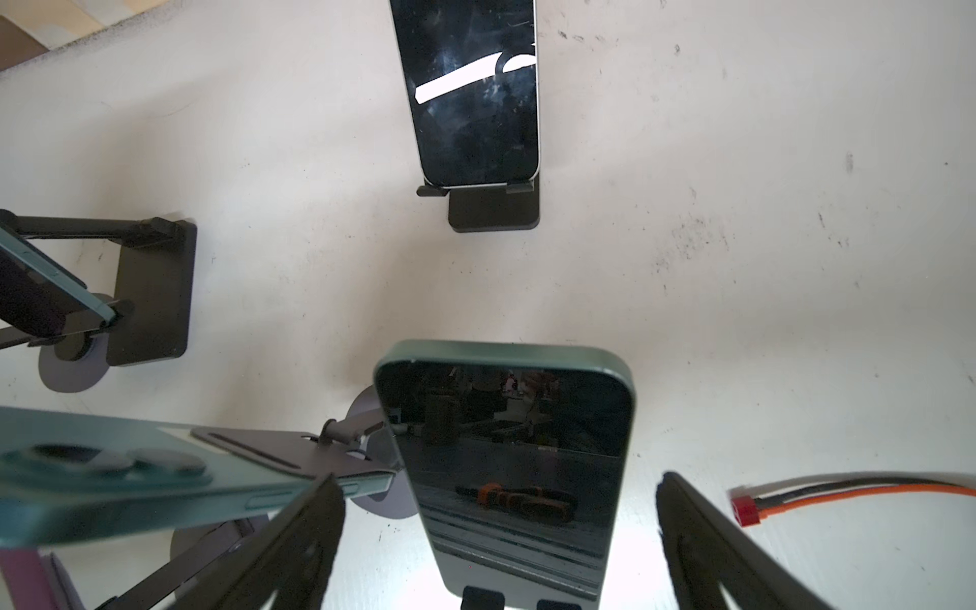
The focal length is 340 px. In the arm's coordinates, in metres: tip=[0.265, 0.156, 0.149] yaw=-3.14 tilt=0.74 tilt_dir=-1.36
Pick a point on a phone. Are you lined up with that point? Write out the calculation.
Phone: pixel (465, 43)
Where the gripper would land if lowered vertically: (536, 436)
Gap right in the image ≈ -0.025 m
Gap up in the image ≈ 0.190 m
Image right, in the arm's axes = (cos(yaw), sin(yaw)) = (cos(-3.14), sin(-3.14)) = (-1.000, -0.002)
Image up, in the arm's axes = (-sin(yaw), cos(yaw)) = (0.002, -1.000)
Move = gap right * image right + gap up * image up = -0.025 * (-1.000, -0.002) + 0.190 * (0.002, -1.000) = (0.025, -0.190) m
New position = tip + move = (0.265, 0.156) + (0.025, -0.190) = (0.290, -0.034) m
Distance to move = sqrt(0.025^2 + (-0.190)^2) = 0.192 m
Lined up (within 0.02 m)? 0.192 >= 0.02, so no
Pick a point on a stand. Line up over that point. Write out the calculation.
Stand: pixel (483, 208)
Where the gripper would land if lowered vertically: (536, 436)
Gap right in the image ≈ -0.038 m
Gap up in the image ≈ 0.158 m
Image right, in the arm's axes = (cos(yaw), sin(yaw)) = (cos(-3.14), sin(-3.14)) = (-1.000, -0.002)
Image up, in the arm's axes = (-sin(yaw), cos(yaw)) = (0.002, -1.000)
Move = gap right * image right + gap up * image up = -0.038 * (-1.000, -0.002) + 0.158 * (0.002, -1.000) = (0.038, -0.158) m
New position = tip + move = (0.265, 0.156) + (0.038, -0.158) = (0.303, -0.002) m
Distance to move = sqrt(0.038^2 + (-0.158)^2) = 0.163 m
Already lined up (within 0.02 m)? 0.163 >= 0.02, so no
